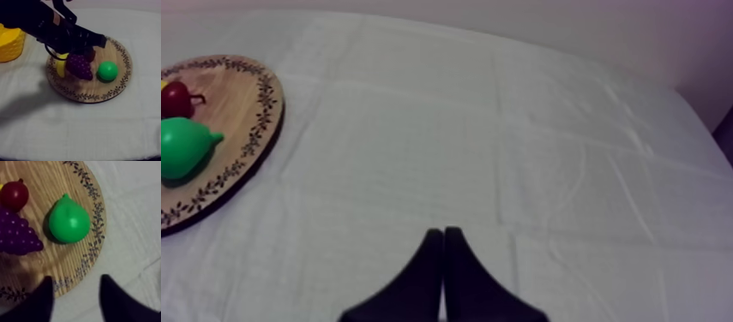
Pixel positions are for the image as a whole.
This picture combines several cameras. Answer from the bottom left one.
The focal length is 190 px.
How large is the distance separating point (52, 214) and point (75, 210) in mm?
39

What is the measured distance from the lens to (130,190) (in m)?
0.418

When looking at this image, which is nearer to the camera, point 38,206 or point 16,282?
point 16,282

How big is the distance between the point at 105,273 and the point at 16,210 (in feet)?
0.689

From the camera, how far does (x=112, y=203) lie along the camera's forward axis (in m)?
0.394

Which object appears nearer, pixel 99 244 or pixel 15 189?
pixel 15 189

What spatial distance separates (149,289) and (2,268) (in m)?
0.326

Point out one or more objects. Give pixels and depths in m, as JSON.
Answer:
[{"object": "pear", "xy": [67, 221], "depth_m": 0.285}, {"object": "small red fruit", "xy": [13, 195], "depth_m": 0.271}, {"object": "board", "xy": [34, 179], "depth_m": 0.335}]

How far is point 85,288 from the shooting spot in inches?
13.76

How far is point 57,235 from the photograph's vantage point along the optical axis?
0.968ft

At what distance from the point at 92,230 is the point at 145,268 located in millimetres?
162

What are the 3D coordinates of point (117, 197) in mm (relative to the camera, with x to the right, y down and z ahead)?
(82, -99, 400)

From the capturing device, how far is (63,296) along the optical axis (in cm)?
33.4

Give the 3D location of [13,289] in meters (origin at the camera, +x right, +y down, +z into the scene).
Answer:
(-0.116, 0.083, 0.295)

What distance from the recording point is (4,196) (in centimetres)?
27.1

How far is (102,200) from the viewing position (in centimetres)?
36.9

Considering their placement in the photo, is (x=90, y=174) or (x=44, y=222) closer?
(x=44, y=222)

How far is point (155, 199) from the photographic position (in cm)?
44.8
